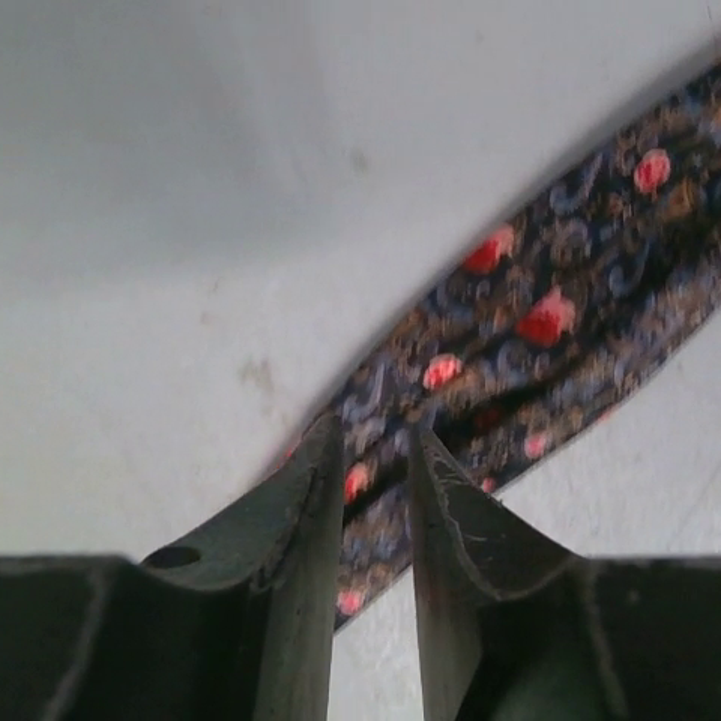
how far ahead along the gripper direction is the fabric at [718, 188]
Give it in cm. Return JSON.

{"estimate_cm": 8.5}

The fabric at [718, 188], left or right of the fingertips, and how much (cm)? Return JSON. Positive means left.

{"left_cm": -10.7}

